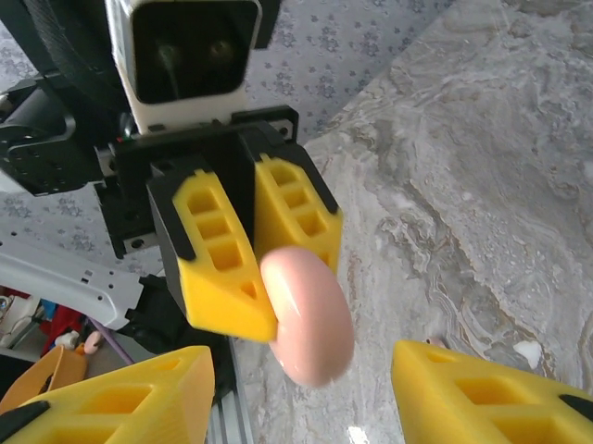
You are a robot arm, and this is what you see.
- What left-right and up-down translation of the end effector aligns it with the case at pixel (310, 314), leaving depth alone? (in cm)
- right by 0.3 cm, up by 0.3 cm
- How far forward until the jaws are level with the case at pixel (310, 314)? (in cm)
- roughly 1.3 cm
